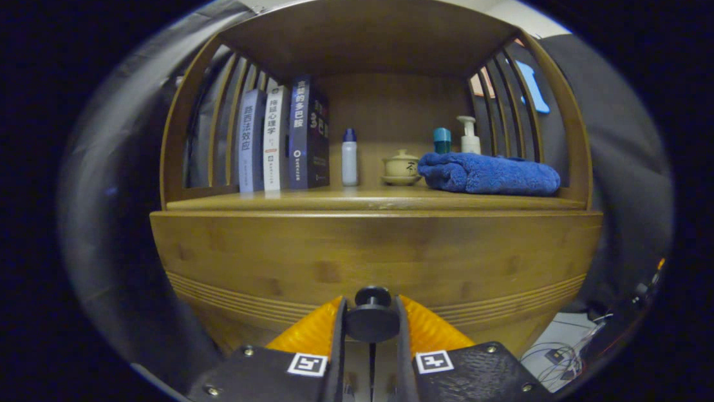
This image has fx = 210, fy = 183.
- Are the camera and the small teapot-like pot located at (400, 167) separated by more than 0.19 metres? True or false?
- True.
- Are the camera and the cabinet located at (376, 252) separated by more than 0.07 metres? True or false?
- True.
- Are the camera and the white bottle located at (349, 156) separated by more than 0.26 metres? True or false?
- True.
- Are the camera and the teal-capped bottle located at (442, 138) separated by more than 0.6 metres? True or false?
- False.
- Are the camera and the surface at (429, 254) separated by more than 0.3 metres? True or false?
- False.
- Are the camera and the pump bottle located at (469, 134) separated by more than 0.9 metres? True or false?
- False.
